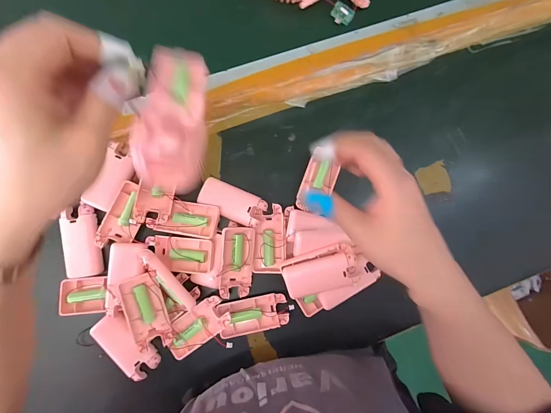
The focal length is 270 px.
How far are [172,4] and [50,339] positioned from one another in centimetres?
62.3

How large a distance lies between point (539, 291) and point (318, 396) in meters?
1.197

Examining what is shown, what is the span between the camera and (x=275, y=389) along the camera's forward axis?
0.280m

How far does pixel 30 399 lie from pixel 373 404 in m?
0.474

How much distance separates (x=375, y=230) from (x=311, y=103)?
27.2 centimetres

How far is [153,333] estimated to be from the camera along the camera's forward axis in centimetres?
35.5

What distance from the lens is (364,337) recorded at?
1.300 ft

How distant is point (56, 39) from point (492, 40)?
0.576 metres

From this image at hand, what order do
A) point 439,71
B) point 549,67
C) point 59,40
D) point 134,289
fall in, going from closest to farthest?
point 59,40, point 134,289, point 439,71, point 549,67

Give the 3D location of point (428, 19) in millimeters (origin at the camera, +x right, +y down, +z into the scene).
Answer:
(228, -280, 409)

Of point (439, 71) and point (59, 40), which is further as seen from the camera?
point (439, 71)

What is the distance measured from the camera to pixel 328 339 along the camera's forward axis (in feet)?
1.347

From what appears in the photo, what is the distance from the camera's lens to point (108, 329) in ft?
1.177

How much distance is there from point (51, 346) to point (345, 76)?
61.4cm

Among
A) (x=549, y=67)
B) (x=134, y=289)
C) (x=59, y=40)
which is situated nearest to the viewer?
(x=59, y=40)

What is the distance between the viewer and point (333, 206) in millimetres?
216

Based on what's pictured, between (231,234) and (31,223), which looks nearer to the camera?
(31,223)

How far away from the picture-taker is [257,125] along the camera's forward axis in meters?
0.412

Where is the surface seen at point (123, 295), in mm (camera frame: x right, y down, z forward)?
(-186, 109, 335)

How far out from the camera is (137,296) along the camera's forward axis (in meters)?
0.341

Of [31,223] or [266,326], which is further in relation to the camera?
[266,326]

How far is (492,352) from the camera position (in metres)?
0.224

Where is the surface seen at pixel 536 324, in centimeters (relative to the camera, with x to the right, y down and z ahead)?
(102.9, 46.6, 107.7)
